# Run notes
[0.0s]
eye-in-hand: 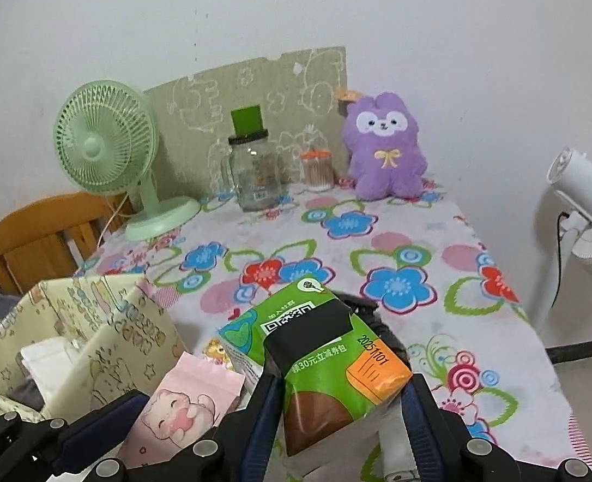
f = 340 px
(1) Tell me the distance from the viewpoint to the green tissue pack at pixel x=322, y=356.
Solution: 11.4 centimeters
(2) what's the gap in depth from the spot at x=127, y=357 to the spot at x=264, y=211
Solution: 37.7 centimeters
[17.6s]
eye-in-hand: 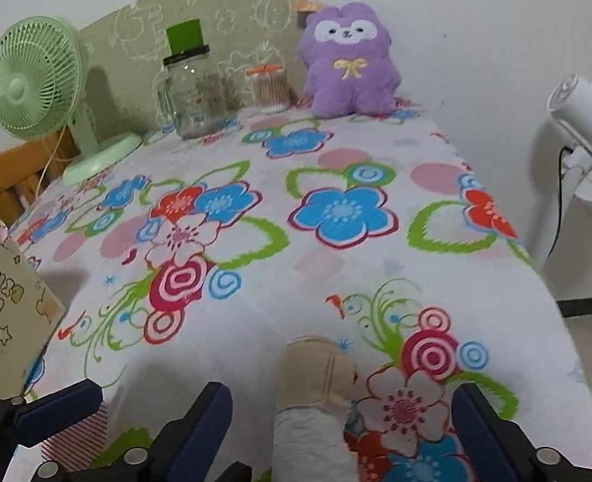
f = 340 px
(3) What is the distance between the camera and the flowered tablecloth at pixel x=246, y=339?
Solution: 17.0 centimeters
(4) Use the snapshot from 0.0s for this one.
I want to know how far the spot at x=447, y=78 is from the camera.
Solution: 57.3 centimeters
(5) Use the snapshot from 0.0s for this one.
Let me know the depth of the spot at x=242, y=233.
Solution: 53.5 centimeters
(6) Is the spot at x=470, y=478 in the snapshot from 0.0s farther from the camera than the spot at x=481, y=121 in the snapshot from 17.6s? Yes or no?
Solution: no
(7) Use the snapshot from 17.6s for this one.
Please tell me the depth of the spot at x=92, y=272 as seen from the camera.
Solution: 25.3 centimeters
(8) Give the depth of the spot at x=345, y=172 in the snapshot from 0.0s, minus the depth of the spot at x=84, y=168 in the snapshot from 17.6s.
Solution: 20.4 centimeters
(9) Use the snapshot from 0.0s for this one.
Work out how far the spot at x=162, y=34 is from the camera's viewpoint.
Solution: 59.3 centimeters
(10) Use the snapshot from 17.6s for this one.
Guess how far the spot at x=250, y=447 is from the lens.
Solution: 12.2 centimeters
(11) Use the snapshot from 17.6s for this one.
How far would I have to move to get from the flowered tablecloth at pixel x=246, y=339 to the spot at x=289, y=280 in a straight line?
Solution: 4.6 centimeters
